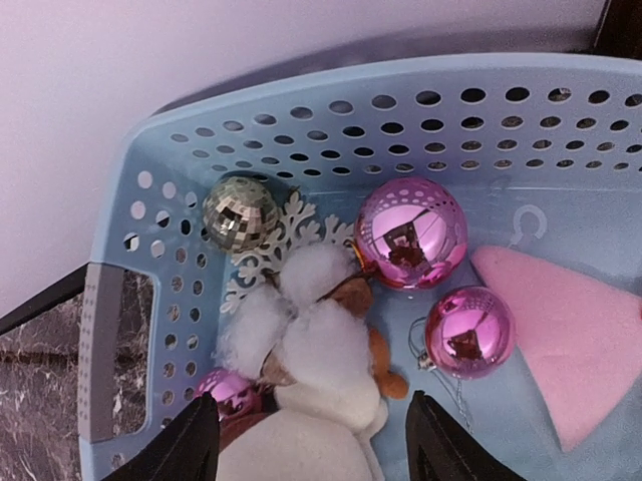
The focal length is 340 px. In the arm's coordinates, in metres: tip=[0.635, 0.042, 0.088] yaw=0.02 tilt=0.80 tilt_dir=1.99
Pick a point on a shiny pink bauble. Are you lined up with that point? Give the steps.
Shiny pink bauble: at (411, 230)
Spot straight below the gripper: (354, 391)
Gap right in the picture ≈ 0.028 m
Gap up in the picture ≈ 0.061 m
Picture right, in the arm's axes = (cos(yaw), sin(yaw)) = (cos(0.02), sin(0.02)) = (1.000, 0.020)
Picture up, in the arm's axes = (-sin(yaw), cos(yaw)) = (-0.020, 1.000)
Move = gap right * picture right + gap up * picture up = 0.028 * (1.000, 0.020) + 0.061 * (-0.020, 1.000) = (0.027, 0.062) m
Goal = tip + move = (0.635, 0.042) + (0.027, 0.062) = (0.662, 0.104) m
Distance to move = sqrt(0.027^2 + 0.062^2) = 0.068 m
Lined up (within 0.02 m)? 0.068 >= 0.02, so no
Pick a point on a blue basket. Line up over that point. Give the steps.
Blue basket: at (532, 137)
Spot straight below the gripper: (354, 391)
Gap right in the picture ≈ 0.081 m
Gap up in the picture ≈ 0.091 m
Picture right, in the arm's axes = (cos(yaw), sin(yaw)) = (cos(0.02), sin(0.02)) = (1.000, 0.020)
Picture up, in the arm's axes = (-sin(yaw), cos(yaw)) = (-0.020, 1.000)
Move = gap right * picture right + gap up * picture up = 0.081 * (1.000, 0.020) + 0.091 * (-0.020, 1.000) = (0.079, 0.093) m
Goal = tip + move = (0.635, 0.042) + (0.079, 0.093) = (0.714, 0.135) m
Distance to move = sqrt(0.079^2 + 0.093^2) = 0.122 m
Already lined up (within 0.02 m)? 0.122 >= 0.02, so no
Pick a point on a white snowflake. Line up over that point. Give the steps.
White snowflake: at (297, 229)
Spot straight below the gripper: (354, 391)
Gap right in the picture ≈ -0.032 m
Gap up in the picture ≈ 0.079 m
Picture right, in the arm's axes = (cos(yaw), sin(yaw)) = (cos(0.02), sin(0.02)) = (1.000, 0.020)
Picture up, in the arm's axes = (-sin(yaw), cos(yaw)) = (-0.020, 1.000)
Move = gap right * picture right + gap up * picture up = -0.032 * (1.000, 0.020) + 0.079 * (-0.020, 1.000) = (-0.034, 0.078) m
Goal = tip + move = (0.635, 0.042) + (-0.034, 0.078) = (0.601, 0.120) m
Distance to move = sqrt((-0.034)^2 + 0.078^2) = 0.085 m
Already lined up (within 0.02 m)? 0.085 >= 0.02, so no
